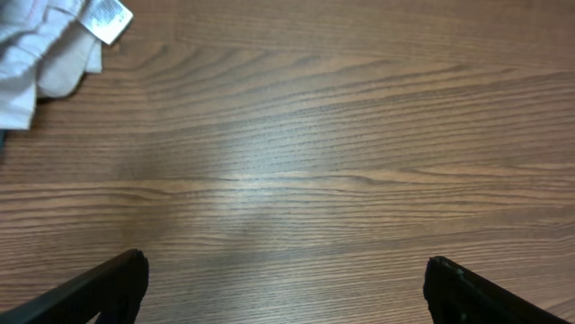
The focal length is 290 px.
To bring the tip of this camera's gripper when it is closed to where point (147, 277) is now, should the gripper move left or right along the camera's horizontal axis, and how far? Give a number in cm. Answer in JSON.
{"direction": "left", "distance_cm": 4.7}

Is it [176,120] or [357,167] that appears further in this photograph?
[357,167]

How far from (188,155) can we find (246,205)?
0.069 metres

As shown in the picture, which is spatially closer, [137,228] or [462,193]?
[137,228]

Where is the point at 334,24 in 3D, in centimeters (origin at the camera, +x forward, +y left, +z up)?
(30.4, -4.8, 14.4)

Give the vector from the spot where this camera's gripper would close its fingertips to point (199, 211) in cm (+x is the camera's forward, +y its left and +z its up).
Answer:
(16.3, 7.8, -1.0)

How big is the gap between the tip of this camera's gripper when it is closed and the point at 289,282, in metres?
0.195

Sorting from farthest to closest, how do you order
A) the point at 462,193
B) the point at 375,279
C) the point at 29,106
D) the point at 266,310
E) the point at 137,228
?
the point at 462,193, the point at 375,279, the point at 266,310, the point at 137,228, the point at 29,106

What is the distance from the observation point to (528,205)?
1.144ft

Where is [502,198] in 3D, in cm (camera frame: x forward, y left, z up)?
(34.0, -25.2, -4.2)

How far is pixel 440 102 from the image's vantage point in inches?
12.94

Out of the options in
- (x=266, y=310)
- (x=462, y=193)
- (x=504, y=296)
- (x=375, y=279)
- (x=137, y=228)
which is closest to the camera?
(x=504, y=296)

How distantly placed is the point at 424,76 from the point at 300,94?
5.84 inches

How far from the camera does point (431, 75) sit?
32.9 centimetres

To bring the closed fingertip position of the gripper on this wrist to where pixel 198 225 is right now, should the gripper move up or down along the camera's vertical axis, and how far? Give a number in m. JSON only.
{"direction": "down", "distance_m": 0.022}

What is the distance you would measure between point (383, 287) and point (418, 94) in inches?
8.27

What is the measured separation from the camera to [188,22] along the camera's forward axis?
0.268m

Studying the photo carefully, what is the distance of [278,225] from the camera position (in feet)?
0.901

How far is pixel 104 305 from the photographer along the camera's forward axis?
7.5 cm

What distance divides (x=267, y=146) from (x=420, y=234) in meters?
0.189

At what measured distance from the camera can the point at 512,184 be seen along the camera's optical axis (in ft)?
1.133

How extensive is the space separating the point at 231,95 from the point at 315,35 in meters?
0.109

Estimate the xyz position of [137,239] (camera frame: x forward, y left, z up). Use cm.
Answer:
(24.5, 12.8, -6.5)

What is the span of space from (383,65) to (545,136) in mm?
238

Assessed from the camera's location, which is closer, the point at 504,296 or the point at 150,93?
the point at 504,296

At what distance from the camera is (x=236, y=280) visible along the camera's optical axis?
0.262 m

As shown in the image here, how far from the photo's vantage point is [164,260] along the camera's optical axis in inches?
9.80
